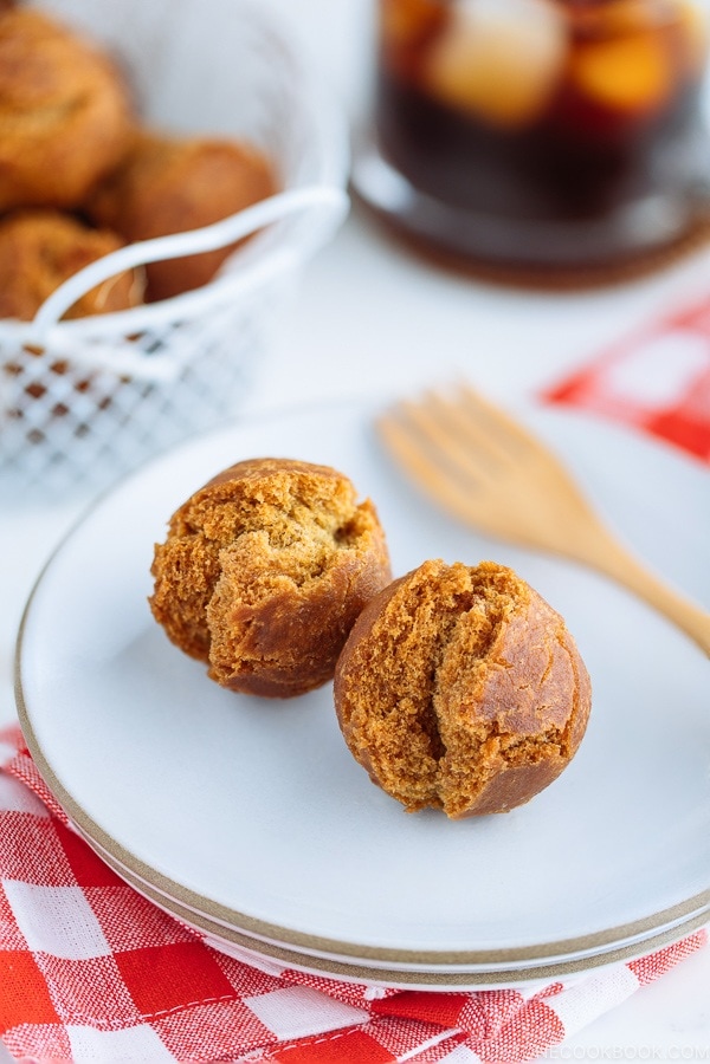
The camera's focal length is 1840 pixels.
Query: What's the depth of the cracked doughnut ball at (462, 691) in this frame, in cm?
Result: 29.9 centimetres.
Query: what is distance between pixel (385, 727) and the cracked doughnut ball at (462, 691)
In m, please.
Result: 0.015 metres.
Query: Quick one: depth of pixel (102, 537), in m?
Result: 0.357 metres.
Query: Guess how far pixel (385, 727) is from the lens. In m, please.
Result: 0.305 metres.
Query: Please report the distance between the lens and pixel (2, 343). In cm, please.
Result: 38.8 centimetres.
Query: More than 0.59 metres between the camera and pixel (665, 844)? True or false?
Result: False.
